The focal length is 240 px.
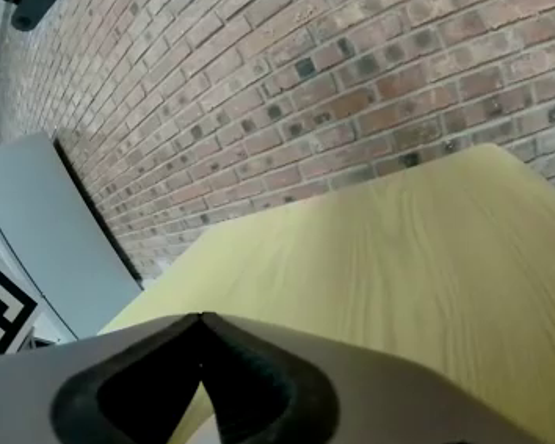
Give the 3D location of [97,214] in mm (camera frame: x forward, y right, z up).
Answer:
(1165, -1088, 26)

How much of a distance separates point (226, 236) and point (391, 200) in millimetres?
314

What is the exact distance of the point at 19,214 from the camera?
2.311 feet

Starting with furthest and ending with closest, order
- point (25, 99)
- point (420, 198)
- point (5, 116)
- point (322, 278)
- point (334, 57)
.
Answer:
point (5, 116), point (25, 99), point (334, 57), point (420, 198), point (322, 278)

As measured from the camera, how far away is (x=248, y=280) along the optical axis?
1.042 ft

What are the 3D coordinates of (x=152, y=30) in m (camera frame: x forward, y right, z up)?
(0.509, -0.343, 0.591)

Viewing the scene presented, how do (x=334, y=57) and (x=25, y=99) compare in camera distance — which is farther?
(x=25, y=99)

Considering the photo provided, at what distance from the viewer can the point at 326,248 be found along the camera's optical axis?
1.027ft

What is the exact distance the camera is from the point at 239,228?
502 millimetres

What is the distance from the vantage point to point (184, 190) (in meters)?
0.827

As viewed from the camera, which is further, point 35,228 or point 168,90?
point 35,228

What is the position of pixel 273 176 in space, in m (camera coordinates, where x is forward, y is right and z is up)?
(0.688, -0.009, 0.132)

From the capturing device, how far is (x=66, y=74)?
66.5 centimetres

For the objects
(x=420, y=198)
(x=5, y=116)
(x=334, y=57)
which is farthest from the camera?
(x=5, y=116)

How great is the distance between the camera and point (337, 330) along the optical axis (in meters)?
0.199

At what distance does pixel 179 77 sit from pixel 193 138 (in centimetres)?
20.1

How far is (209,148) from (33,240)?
3.418 ft

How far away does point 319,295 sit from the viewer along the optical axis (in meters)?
0.244

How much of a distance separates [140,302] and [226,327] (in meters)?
0.359

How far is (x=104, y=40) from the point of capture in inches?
21.51

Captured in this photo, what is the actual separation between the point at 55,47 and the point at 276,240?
1323 mm

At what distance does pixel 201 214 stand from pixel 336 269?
69.2 cm
